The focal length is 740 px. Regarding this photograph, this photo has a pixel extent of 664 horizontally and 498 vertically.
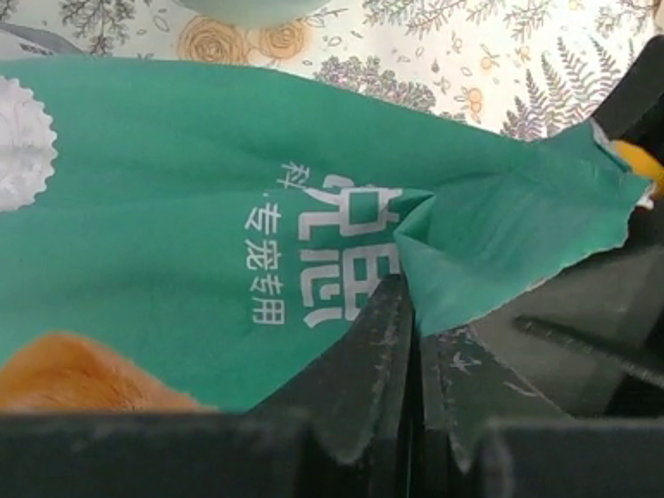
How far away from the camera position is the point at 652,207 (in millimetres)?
165

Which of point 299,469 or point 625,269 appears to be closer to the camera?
point 299,469

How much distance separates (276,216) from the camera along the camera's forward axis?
0.17m

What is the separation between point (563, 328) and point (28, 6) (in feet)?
1.05

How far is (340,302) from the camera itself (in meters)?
0.17

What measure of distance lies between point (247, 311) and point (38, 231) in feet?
0.19

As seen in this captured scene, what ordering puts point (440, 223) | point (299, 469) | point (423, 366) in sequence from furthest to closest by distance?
1. point (440, 223)
2. point (423, 366)
3. point (299, 469)

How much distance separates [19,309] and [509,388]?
14.6 cm

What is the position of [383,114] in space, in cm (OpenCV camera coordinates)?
(1.3, -3.3, 17.9)

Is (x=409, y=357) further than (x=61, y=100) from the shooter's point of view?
No

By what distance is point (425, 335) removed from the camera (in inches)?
4.28

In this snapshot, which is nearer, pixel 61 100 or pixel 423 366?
pixel 423 366

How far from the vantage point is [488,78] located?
1.622 ft

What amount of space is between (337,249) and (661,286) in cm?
8.0

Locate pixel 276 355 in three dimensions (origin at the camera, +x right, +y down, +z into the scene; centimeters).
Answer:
(-1.2, 2.4, 17.1)

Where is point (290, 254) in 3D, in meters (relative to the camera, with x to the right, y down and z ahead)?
(-0.009, 0.001, 0.171)

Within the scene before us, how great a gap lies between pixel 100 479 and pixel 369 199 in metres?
0.14

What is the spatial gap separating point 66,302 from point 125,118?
0.05 m

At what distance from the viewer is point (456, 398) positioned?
8.3 cm

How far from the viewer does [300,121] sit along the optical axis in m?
0.18

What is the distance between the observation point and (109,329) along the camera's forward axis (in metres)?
0.19

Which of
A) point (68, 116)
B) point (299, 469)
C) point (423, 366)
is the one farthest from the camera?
point (68, 116)

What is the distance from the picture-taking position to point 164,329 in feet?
0.59
